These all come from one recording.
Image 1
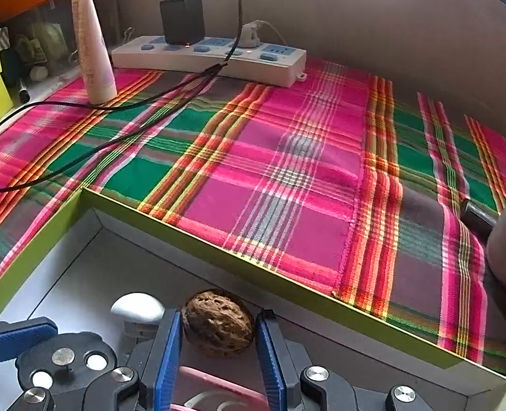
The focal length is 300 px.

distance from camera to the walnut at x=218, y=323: 10.4 cm
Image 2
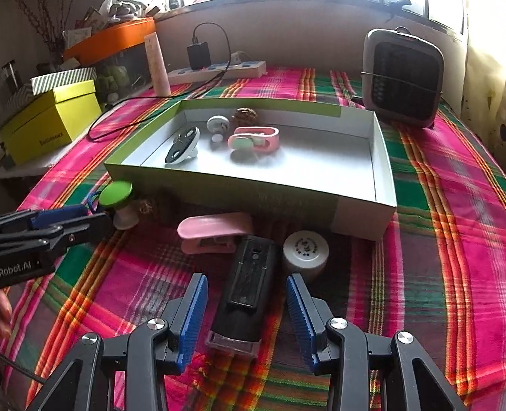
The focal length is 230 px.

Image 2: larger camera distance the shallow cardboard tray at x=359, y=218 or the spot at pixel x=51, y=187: the spot at pixel x=51, y=187
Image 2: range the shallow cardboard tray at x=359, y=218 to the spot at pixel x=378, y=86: 23.1 cm
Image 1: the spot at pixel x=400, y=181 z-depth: 20.8 cm
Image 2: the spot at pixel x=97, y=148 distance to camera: 29.8 cm
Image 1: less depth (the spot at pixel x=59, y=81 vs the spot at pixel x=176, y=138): the spot at pixel x=176, y=138
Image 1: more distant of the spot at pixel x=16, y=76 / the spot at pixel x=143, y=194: the spot at pixel x=16, y=76
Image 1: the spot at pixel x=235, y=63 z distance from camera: 29.8 cm
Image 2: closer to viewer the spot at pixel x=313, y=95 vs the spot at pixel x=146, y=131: the spot at pixel x=146, y=131
